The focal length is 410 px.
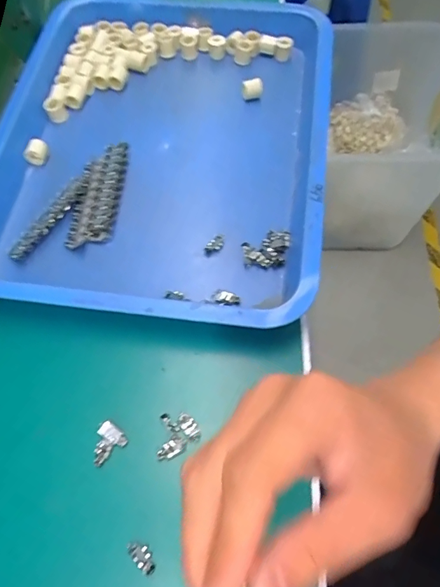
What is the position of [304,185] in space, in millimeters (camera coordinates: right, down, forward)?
(84, -105, 429)

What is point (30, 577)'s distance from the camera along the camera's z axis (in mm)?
291

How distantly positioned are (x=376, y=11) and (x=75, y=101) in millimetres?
2202

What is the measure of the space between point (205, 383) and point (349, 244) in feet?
3.459

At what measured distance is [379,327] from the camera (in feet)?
4.527

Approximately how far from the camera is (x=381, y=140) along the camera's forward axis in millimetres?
1262

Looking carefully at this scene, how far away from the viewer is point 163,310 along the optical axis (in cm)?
35.0

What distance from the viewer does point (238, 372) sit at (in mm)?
396

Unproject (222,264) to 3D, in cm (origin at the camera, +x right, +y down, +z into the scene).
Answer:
(0.2, -2.6, 40.7)

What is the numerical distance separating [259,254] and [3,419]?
0.275m

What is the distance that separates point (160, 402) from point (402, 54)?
1273mm

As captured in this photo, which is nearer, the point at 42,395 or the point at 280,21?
the point at 42,395

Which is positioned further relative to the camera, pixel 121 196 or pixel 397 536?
pixel 121 196

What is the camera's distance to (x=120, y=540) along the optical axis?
1.054ft

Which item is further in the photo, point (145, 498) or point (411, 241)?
point (411, 241)

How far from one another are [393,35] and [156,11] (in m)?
0.902

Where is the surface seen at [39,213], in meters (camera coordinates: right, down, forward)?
(-0.183, -0.079, 0.433)

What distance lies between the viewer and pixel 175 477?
0.354 meters

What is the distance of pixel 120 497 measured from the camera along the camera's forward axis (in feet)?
1.124

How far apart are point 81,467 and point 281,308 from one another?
0.731 ft

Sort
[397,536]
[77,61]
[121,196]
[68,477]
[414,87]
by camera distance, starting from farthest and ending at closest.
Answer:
[414,87]
[77,61]
[121,196]
[68,477]
[397,536]

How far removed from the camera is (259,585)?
12.8cm

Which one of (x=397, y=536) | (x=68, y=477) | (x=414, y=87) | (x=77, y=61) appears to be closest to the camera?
(x=397, y=536)
